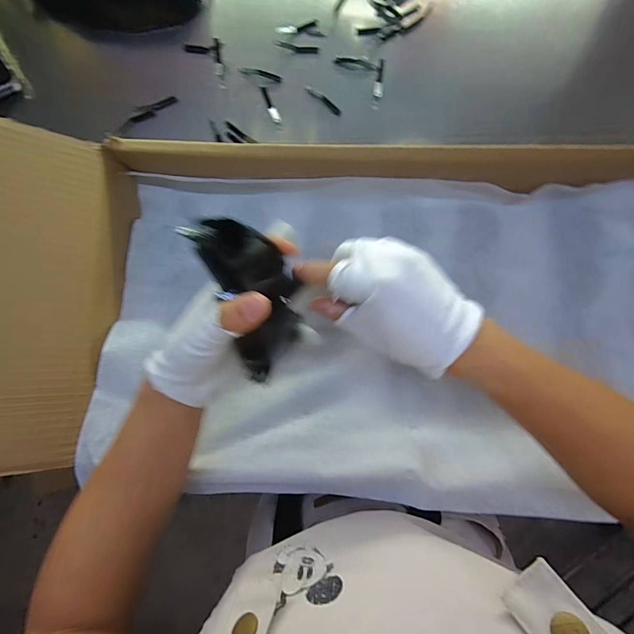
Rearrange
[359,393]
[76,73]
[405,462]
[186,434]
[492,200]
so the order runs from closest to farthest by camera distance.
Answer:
[186,434] < [405,462] < [359,393] < [492,200] < [76,73]

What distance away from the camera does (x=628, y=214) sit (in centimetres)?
40.4

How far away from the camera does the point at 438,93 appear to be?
0.438m

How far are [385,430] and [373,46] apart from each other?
1.444ft

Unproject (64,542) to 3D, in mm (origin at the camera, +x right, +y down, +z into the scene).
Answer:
(-179, 159, 261)

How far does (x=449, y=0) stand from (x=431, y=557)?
0.571 meters

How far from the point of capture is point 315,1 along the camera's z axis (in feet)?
1.443

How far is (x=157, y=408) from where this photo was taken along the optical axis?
279 mm

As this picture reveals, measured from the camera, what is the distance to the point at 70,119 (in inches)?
24.68

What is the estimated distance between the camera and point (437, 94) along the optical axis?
1.437 ft

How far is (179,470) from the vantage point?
30.0cm

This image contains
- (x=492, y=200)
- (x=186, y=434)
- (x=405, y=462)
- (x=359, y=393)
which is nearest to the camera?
(x=186, y=434)

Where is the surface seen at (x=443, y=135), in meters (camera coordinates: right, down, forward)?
(0.152, -0.219, 0.444)

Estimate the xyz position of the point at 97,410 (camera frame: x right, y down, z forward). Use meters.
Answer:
(-0.213, 0.090, 0.358)

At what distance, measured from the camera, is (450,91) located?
1.436 ft

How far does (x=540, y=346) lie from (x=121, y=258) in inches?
18.89

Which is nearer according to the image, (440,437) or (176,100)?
(440,437)

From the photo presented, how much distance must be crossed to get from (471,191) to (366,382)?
261 millimetres

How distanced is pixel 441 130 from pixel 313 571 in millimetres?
463

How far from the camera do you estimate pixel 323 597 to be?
7.95 inches

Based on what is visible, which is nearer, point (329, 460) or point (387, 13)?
point (329, 460)

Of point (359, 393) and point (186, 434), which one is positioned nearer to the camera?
point (186, 434)

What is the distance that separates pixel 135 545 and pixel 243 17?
1.831ft
